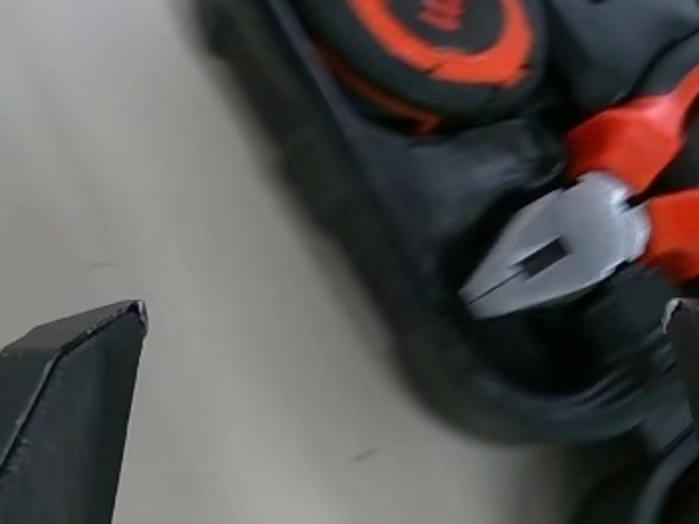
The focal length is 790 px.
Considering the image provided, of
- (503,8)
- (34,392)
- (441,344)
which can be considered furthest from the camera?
(503,8)

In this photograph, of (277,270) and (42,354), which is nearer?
(42,354)

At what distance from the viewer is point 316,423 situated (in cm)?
15.2

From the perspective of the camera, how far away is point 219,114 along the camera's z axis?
172 mm

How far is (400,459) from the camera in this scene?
155mm

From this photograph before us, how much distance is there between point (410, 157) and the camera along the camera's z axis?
0.155 metres

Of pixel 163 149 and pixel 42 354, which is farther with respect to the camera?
pixel 163 149

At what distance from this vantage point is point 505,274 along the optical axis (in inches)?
6.02

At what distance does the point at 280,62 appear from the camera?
15.5 cm

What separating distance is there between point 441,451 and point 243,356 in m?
0.045

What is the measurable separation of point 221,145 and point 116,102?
23mm

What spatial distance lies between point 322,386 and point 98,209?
5.6cm

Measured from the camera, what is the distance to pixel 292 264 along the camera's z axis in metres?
0.164

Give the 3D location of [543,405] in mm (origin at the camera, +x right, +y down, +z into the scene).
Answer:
(36, 27, 146)

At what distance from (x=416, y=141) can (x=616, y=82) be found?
0.056 m

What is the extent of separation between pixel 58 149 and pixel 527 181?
0.095 m

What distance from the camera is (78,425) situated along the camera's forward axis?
77 mm

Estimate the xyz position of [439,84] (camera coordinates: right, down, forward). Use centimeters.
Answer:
(1.8, -3.6, 16.0)

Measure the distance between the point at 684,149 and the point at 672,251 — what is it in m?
0.028

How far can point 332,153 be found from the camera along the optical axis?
5.99 inches

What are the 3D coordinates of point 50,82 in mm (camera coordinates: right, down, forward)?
(-61, -37, 161)

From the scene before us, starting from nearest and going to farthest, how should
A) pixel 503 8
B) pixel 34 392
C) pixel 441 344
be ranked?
pixel 34 392, pixel 441 344, pixel 503 8
